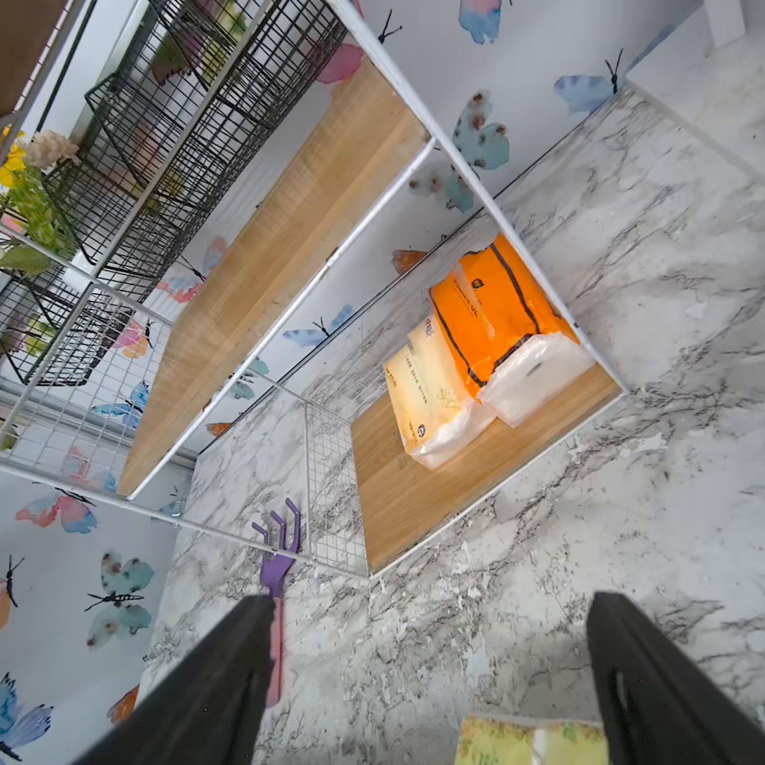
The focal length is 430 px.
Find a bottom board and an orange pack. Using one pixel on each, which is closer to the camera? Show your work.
Bottom board: pixel (410, 495), depth: about 43.4 cm
Orange pack: pixel (495, 309), depth: about 35.3 cm
Depths: 35.3 < 43.4
Closer: orange pack
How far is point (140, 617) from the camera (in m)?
0.764
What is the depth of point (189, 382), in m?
0.283
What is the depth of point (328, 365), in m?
0.694
